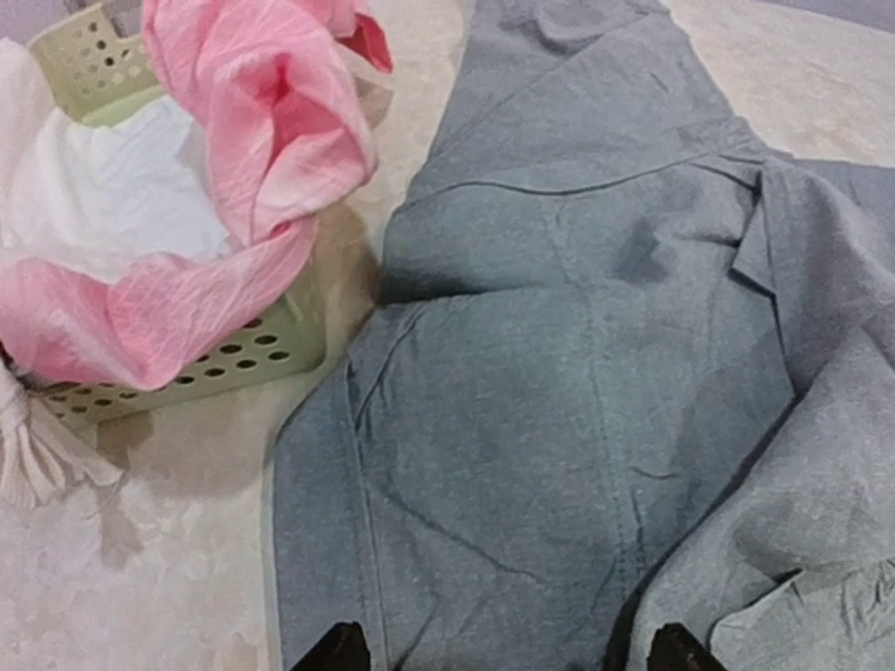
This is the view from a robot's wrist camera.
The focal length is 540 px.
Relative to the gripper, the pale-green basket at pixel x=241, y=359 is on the left.
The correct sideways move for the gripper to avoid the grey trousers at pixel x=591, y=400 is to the left.
